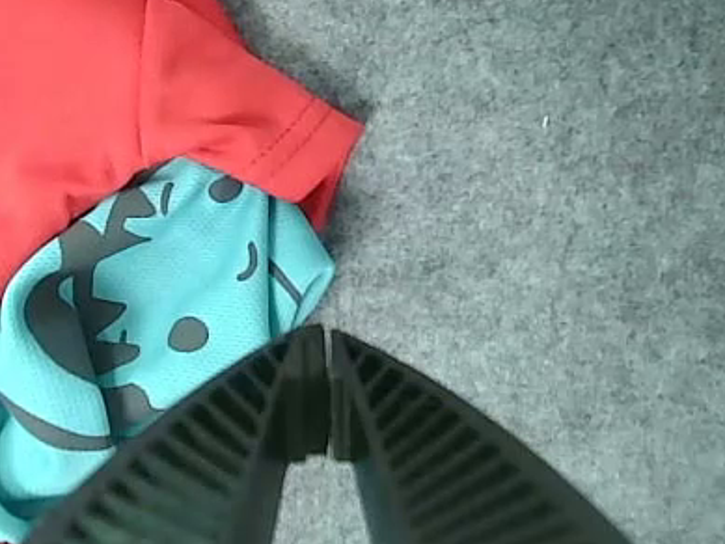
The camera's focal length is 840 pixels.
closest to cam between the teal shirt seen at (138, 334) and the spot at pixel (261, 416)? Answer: I'd say the spot at pixel (261, 416).
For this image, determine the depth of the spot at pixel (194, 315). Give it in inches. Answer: The camera is 8.7 in from the spot at pixel (194, 315).
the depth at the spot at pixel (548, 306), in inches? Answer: Somewhere near 10.0 in.
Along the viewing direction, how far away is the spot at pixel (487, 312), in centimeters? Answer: The spot at pixel (487, 312) sits about 25.6 cm away.
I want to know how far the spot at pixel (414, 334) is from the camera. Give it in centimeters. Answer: The spot at pixel (414, 334) sits about 26.0 cm away.
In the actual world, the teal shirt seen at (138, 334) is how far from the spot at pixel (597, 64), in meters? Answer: I'd say 0.148 m.
